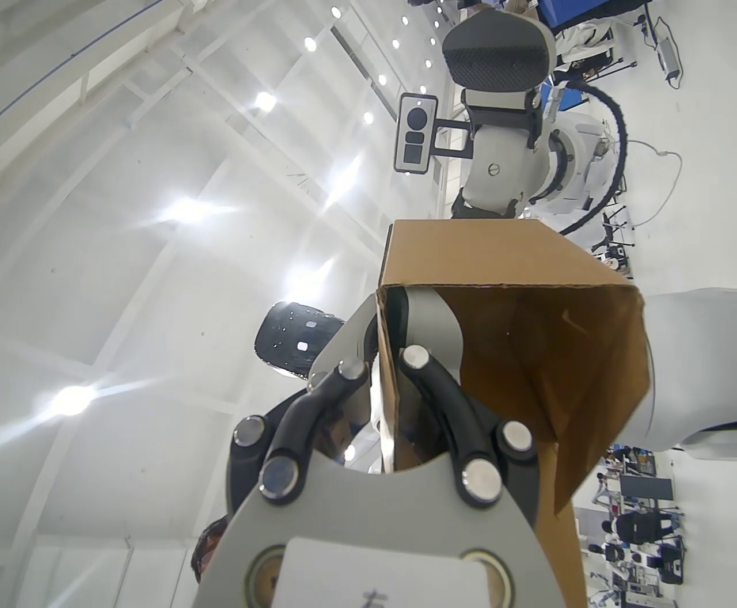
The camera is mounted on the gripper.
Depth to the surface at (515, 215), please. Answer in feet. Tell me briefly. About 0.7 ft from the camera.
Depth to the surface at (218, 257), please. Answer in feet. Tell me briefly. About 11.6 ft from the camera.
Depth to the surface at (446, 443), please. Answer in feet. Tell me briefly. About 0.2 ft from the camera.
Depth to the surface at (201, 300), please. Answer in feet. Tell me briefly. About 11.3 ft from the camera.
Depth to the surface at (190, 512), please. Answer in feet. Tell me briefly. About 11.2 ft from the camera.
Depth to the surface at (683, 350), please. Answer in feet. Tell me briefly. About 1.1 ft from the camera.
